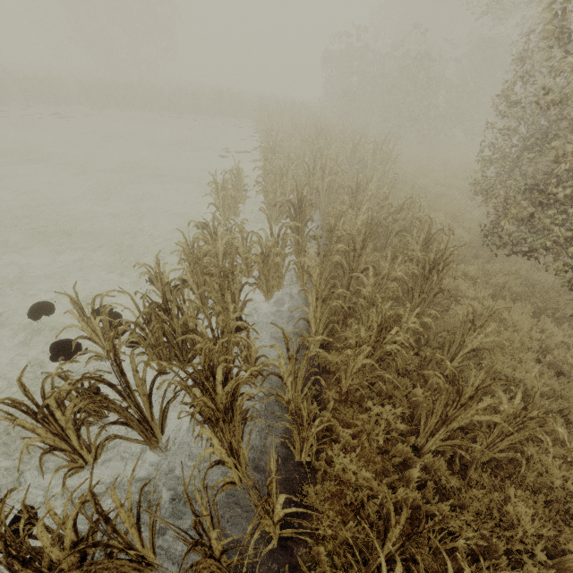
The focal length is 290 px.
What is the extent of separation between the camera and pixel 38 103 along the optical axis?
68.6 ft

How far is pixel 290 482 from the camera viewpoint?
136 inches

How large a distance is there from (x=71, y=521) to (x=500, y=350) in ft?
18.4

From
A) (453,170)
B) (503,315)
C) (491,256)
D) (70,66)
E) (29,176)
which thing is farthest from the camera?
(70,66)

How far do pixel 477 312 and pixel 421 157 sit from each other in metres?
13.5

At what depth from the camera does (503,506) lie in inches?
129

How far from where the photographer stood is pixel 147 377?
186 inches

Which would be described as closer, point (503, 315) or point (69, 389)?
point (69, 389)

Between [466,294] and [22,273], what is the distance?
10243 mm

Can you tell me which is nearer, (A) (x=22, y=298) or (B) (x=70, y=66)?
(A) (x=22, y=298)

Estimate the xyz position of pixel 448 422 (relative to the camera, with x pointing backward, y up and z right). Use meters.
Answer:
(-3.34, -1.58, 1.89)

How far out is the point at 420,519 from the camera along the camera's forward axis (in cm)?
198

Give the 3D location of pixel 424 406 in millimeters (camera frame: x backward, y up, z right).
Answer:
(-3568, -1489, 1723)

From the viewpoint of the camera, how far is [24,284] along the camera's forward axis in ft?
21.6

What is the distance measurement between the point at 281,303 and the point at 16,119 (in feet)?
75.5

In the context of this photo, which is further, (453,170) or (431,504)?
(453,170)

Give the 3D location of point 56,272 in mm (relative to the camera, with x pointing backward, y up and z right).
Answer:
(-7000, 339, -5611)

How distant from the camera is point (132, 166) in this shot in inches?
526

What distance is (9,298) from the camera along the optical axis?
6.18 meters

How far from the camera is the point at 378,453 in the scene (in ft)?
12.4

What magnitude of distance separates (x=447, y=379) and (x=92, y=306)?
18.7ft

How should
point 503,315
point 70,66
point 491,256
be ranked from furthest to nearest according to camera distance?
point 70,66, point 491,256, point 503,315

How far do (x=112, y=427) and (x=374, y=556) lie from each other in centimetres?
360
